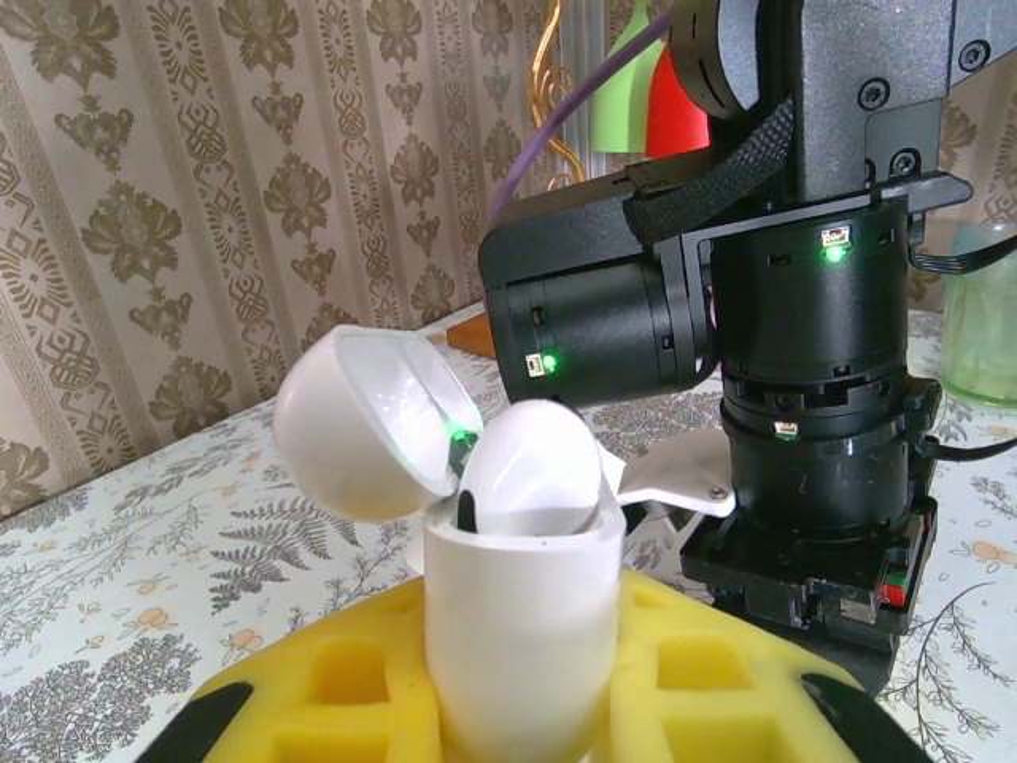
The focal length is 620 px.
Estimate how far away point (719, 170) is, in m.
0.158
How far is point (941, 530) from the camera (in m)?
0.340
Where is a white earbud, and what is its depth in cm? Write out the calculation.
Pixel: (531, 476)
Edges: (466, 468), (601, 468)
Apparent span = 601 − 466 = 135 px
Real span ≈ 1.4 cm
Depth = focal length × real span ÷ apparent span = 620 × 1.4 ÷ 135 = 6.4 cm
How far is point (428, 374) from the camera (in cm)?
7.5
